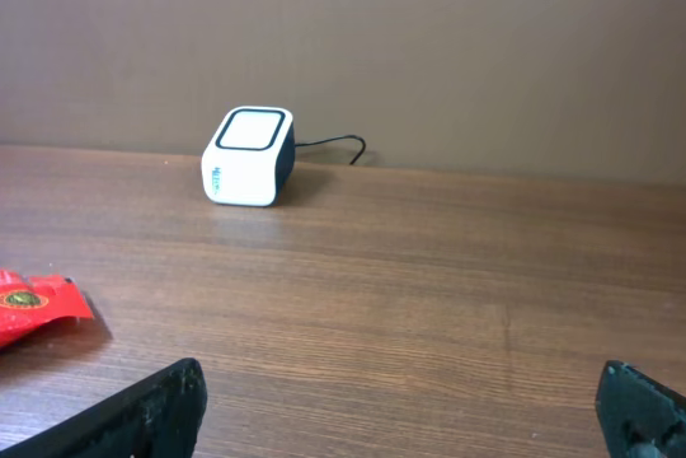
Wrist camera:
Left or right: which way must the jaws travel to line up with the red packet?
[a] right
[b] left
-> [b]
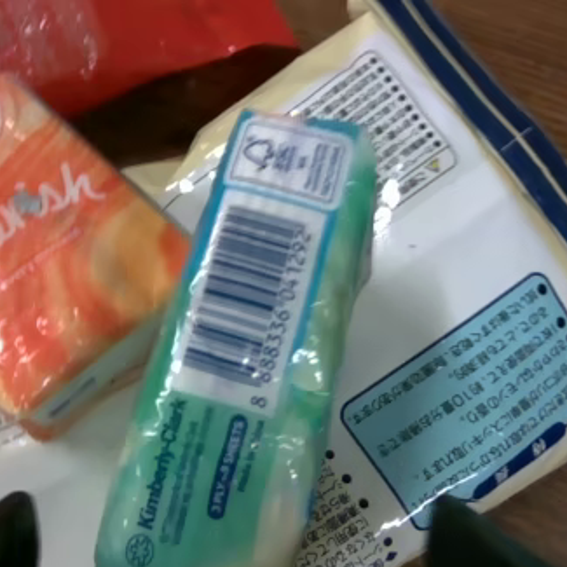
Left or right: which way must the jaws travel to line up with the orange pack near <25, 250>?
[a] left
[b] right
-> [a]
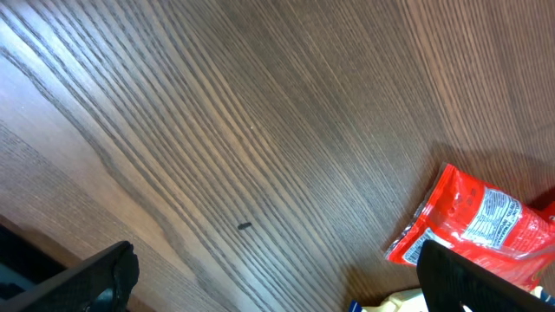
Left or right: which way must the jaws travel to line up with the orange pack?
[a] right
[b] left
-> [a]
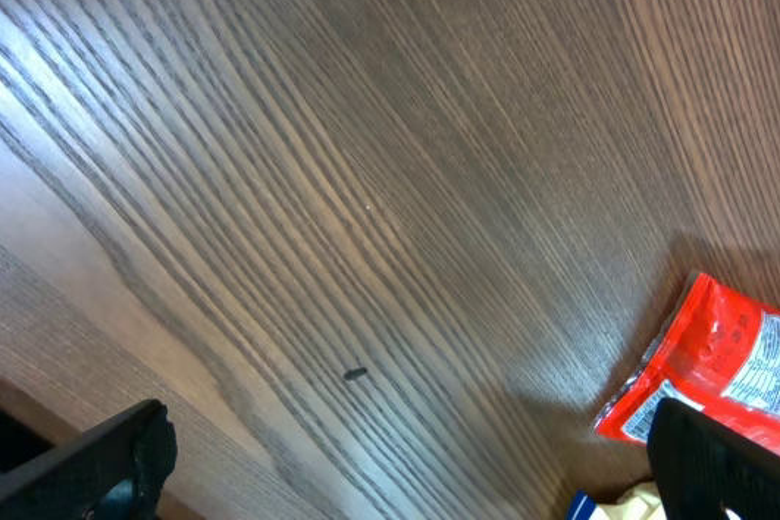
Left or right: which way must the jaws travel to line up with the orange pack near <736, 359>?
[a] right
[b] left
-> [a]
